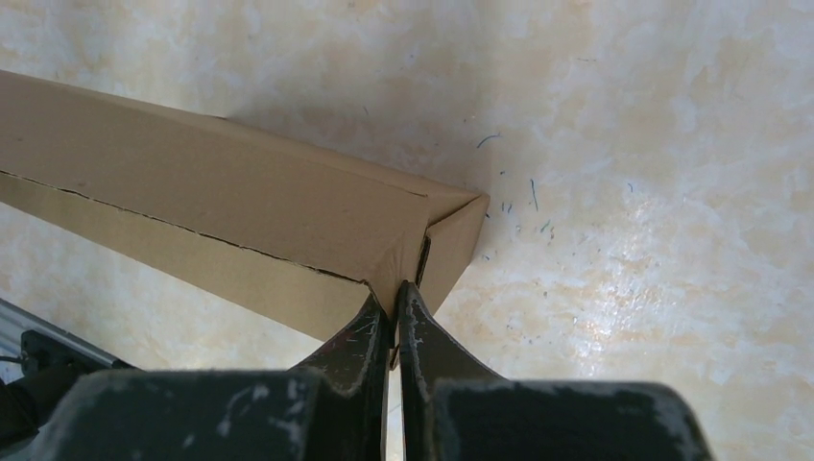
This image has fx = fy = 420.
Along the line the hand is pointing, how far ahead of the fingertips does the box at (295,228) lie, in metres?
Around 0.005 meters.
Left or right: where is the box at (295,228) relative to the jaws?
Left.
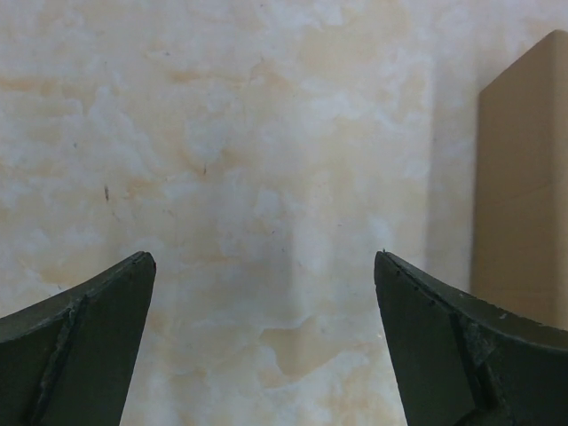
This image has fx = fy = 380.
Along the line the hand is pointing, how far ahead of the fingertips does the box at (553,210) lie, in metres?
Around 0.025 meters.
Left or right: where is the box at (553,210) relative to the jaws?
Right.
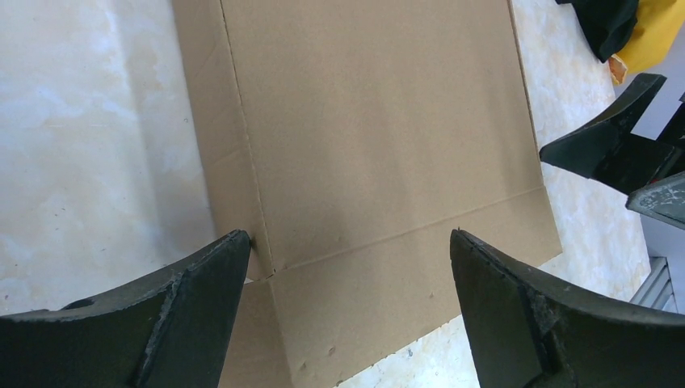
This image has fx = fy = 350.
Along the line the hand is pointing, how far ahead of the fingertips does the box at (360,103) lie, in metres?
Around 0.078 meters.
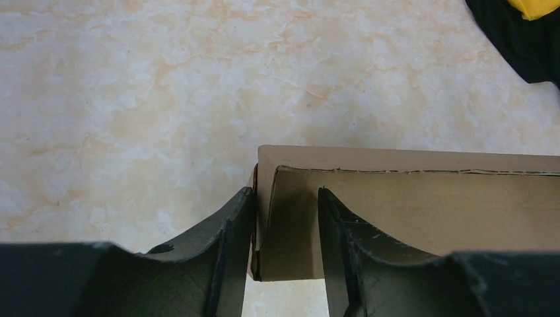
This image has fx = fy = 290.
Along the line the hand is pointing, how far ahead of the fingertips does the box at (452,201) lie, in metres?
Around 0.010 meters.
